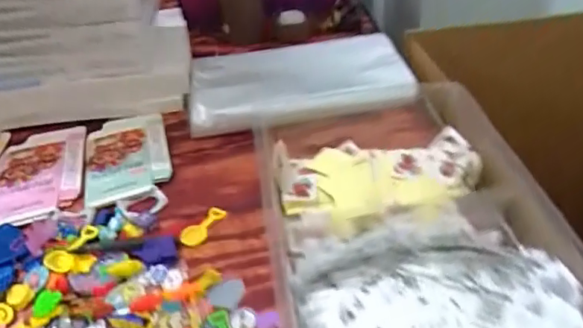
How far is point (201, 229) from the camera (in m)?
0.483
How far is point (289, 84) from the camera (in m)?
0.620
